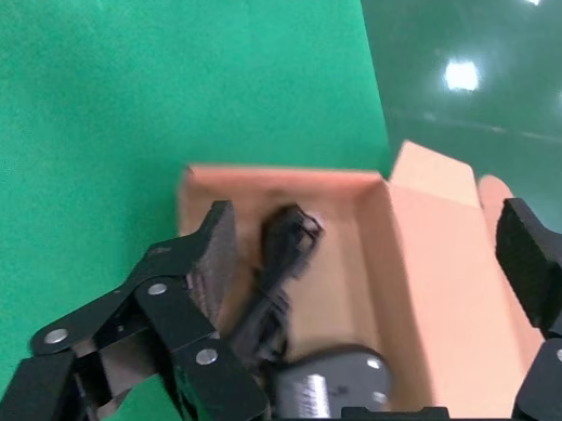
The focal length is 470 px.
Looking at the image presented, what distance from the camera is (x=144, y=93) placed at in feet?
1.357

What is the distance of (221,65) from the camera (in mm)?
452

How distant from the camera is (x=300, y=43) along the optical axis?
1.632 ft

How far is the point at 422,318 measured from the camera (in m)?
0.365

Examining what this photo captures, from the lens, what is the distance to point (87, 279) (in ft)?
1.134

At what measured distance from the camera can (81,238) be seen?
354 mm

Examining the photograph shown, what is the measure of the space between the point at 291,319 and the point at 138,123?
20.3 cm

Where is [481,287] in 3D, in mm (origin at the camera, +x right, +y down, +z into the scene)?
(185, 71, 418)

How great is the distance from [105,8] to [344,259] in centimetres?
30.6

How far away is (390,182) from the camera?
15.20 inches

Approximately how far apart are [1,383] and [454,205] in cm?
36.6

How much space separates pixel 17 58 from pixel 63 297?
0.191m

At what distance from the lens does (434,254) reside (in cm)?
39.2

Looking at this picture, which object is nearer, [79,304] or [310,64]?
[79,304]

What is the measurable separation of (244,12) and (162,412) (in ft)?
1.226

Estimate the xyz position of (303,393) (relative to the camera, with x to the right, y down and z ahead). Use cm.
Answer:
(1.7, 13.1, 34.2)

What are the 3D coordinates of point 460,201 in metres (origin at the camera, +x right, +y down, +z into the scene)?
(0.172, -0.008, 0.434)

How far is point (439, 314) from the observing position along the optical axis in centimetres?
37.5

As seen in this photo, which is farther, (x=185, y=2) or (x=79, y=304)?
(x=185, y=2)

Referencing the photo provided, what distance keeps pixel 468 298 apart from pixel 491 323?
0.119 ft
